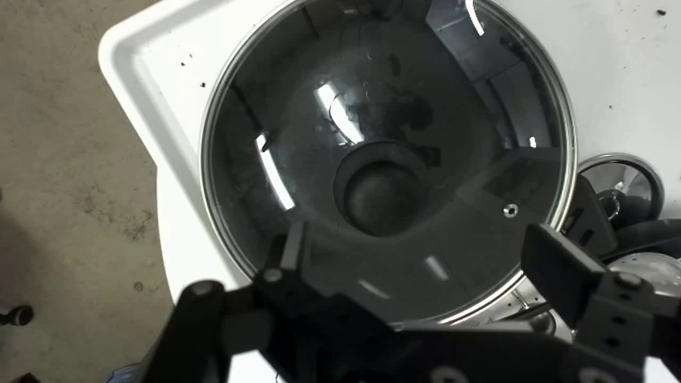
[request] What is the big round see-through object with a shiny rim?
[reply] It is a glass pot lid with a metal rim.
[request] Pixel column 156, row 302 or the small round lid at pixel column 620, row 186, farther from camera?
[reply] Pixel column 156, row 302.
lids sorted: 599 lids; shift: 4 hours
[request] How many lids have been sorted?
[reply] 599 lids
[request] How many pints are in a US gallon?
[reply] 8 pints
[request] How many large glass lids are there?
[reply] One
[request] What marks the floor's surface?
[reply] Dark blotchy stains
